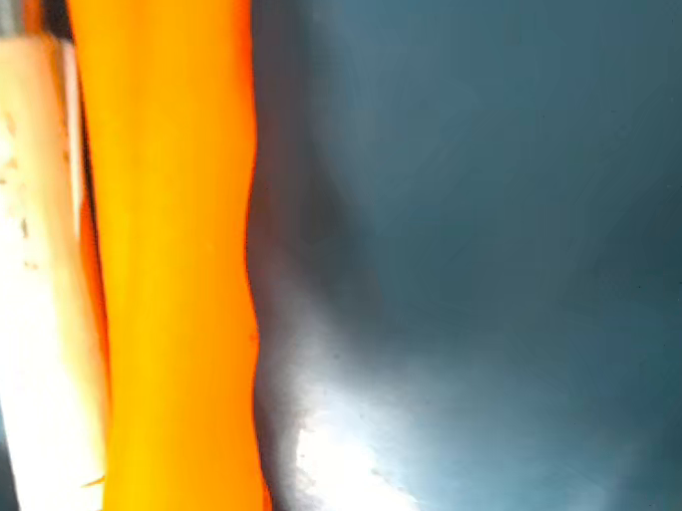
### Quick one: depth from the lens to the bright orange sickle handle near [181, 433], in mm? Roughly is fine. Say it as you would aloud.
One hundred four millimetres.

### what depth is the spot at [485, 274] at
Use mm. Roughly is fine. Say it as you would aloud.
One hundred thirty-six millimetres.

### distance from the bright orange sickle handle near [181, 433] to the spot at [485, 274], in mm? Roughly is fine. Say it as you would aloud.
Sixty-two millimetres.

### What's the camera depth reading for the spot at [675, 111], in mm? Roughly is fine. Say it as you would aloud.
One hundred thirty millimetres.

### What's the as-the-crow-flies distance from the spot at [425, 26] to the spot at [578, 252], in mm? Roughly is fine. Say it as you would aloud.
Forty-five millimetres.

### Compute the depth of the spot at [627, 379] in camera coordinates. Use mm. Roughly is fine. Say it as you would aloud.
One hundred thirty-seven millimetres.

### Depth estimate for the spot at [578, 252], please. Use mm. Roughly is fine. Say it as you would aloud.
One hundred thirty-four millimetres.

